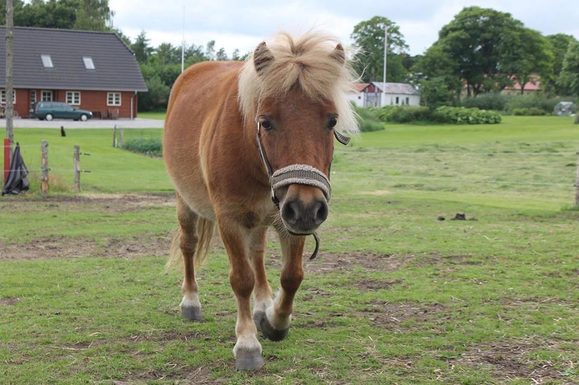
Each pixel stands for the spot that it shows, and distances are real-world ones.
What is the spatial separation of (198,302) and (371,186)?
13.0 metres

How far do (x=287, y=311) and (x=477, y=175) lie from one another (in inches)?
655

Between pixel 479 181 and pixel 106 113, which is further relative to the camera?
pixel 106 113

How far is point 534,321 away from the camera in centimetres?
489

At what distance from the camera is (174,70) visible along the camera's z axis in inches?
2506

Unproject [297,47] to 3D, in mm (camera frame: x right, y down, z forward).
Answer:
(48, -851, 3719)

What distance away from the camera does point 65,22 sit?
69.2 m

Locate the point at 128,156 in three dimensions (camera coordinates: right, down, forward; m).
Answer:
(-6.56, -1.46, 25.66)

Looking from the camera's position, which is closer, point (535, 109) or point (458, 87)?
point (535, 109)

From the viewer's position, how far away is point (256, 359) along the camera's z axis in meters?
4.05

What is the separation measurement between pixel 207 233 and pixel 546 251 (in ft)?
14.0

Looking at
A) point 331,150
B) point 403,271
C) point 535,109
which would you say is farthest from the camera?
point 535,109

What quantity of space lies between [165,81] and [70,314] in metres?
61.0

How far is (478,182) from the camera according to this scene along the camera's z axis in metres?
18.5

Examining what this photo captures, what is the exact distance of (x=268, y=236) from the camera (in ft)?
31.4

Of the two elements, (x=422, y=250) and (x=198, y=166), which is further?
(x=422, y=250)

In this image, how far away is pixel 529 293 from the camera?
5730 millimetres

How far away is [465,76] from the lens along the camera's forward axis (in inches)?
3078

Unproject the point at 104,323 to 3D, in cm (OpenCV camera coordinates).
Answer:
(-147, 104, 502)

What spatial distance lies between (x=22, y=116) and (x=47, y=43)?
6.35 m

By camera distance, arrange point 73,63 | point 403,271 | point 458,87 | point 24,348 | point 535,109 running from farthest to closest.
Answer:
point 458,87 > point 535,109 > point 73,63 > point 403,271 > point 24,348

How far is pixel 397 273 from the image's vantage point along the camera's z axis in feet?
22.0

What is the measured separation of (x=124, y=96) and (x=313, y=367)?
1948 inches
